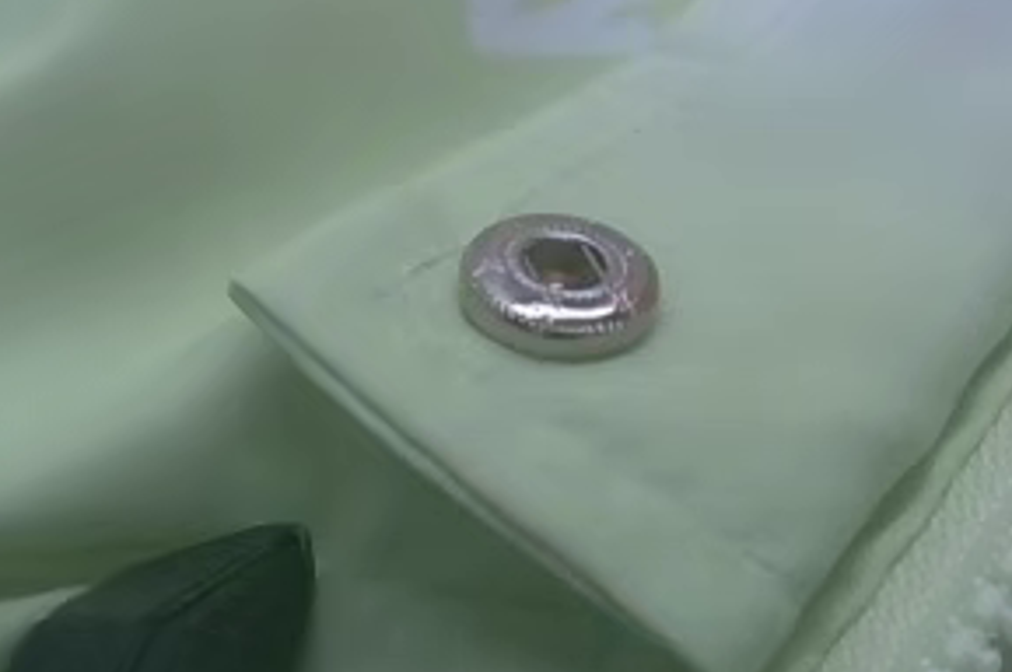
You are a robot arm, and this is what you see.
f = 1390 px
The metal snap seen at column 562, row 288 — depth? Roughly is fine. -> Around 4 in.
